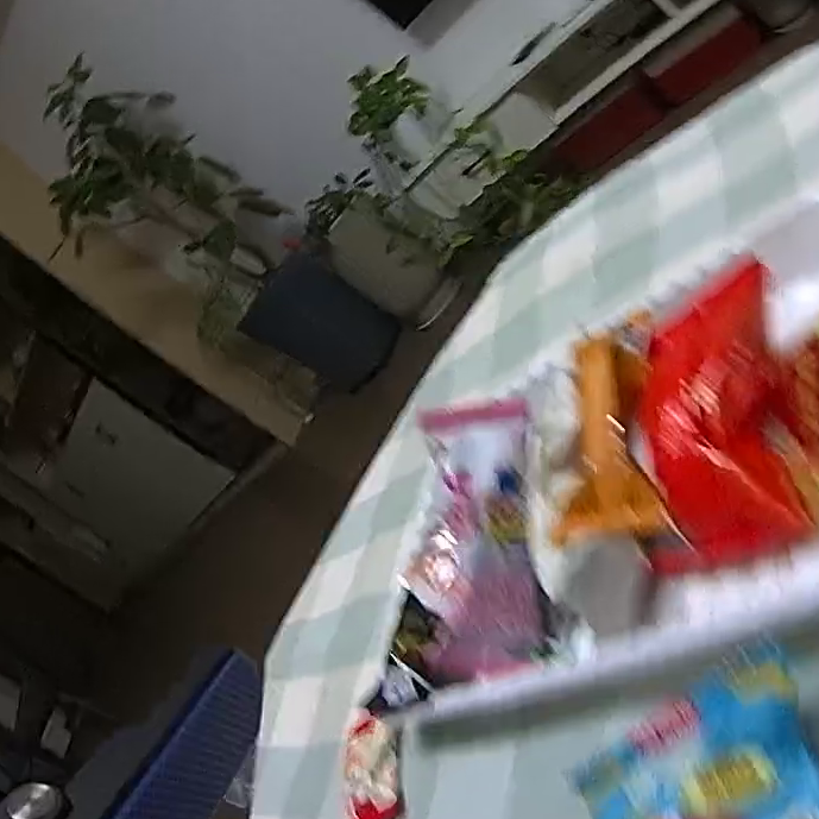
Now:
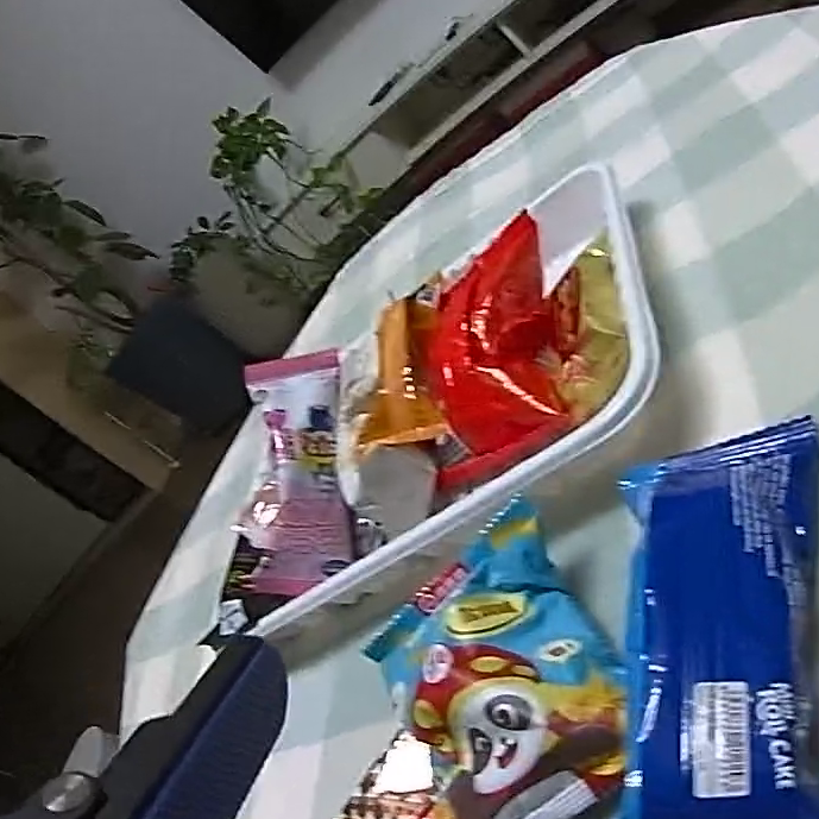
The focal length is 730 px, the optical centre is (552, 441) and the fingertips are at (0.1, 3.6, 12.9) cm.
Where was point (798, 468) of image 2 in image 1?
out of view
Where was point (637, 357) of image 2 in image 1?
out of view
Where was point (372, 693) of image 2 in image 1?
[564, 806]
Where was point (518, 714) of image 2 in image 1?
out of view
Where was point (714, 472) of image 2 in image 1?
out of view
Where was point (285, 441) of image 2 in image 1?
[470, 509]
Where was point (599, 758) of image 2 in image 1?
out of view
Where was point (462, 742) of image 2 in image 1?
out of view
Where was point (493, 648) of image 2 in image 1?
out of view
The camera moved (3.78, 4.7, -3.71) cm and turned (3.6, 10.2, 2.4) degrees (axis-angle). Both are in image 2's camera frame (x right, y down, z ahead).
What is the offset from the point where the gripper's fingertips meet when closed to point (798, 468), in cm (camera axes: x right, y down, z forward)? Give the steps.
Match in image 1: out of view, so can't triangulate
Estimated depth ≈ 18.7 cm
Right of the camera ≈ 6.6 cm
Down from the camera ≈ 0.7 cm
Offset = (right, down, depth) − fingertips = (6.6, 0.7, 18.7) − (0.1, 3.6, 12.9) = (6.5, -2.9, 5.8) cm
Between the fingers? no
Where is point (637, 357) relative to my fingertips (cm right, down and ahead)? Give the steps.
Match in image 1: out of view, so can't triangulate
Estimated depth ≈ 23.1 cm
Right of the camera = (x − centre x) × depth ÷ focal length = (637 − 552) × 23.1 ÷ 730 = 2.7 cm
Down from the camera = (y − centre y) × depth ÷ focal length = (357 − 441) × 23.1 ÷ 730 = -2.7 cm
Offset = (right, down, depth) − fingertips = (2.7, -2.7, 23.1) − (0.1, 3.6, 12.9) = (2.6, -6.3, 10.2) cm
Between the fingers? no
